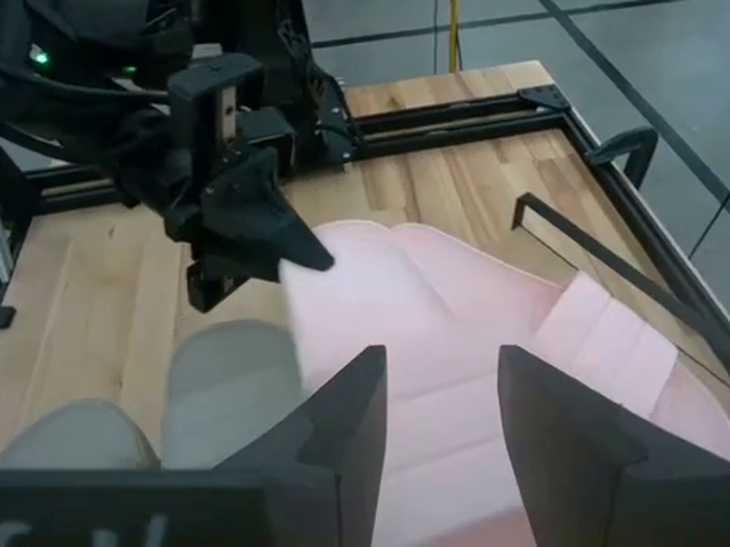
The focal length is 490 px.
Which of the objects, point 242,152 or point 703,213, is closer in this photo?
point 242,152

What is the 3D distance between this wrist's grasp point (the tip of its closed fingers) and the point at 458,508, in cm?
9.9

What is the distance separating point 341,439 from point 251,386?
0.762 ft

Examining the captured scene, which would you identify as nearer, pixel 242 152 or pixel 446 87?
pixel 242 152

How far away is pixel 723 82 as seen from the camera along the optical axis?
2.141 meters

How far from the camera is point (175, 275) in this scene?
57.8 centimetres

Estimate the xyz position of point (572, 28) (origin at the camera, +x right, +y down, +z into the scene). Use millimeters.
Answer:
(1122, -1325, 2565)

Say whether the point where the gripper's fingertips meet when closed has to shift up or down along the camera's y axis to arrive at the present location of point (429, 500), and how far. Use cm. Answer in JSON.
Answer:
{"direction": "down", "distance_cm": 6.5}

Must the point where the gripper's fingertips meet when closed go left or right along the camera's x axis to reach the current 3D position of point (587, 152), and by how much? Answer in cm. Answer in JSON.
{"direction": "right", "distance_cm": 27.0}

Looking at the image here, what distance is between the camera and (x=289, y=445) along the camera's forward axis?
6.3 cm

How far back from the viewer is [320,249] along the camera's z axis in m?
0.279

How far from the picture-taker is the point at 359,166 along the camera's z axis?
26.50 inches

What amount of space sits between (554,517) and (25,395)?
56.2 centimetres

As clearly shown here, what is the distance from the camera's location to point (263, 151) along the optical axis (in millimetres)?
288

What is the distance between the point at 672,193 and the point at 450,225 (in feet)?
5.193

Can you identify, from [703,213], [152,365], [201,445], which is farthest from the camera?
[703,213]

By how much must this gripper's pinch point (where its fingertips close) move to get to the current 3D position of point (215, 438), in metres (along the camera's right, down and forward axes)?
(-0.094, 0.064, 0.145)

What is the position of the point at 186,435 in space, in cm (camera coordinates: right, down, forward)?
(-9.1, 8.3, 25.8)

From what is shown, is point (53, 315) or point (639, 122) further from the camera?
point (639, 122)

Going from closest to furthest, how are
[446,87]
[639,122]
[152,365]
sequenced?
[152,365], [446,87], [639,122]

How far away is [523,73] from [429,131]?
0.727 feet

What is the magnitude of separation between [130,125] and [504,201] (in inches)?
17.46

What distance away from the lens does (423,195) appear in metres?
0.626

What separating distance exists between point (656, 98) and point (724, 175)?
1.791 ft

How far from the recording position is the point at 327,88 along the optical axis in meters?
0.652

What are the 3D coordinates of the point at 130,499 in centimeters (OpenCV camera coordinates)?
(-1.7, 1.6, 3.6)

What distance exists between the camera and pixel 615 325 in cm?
23.9
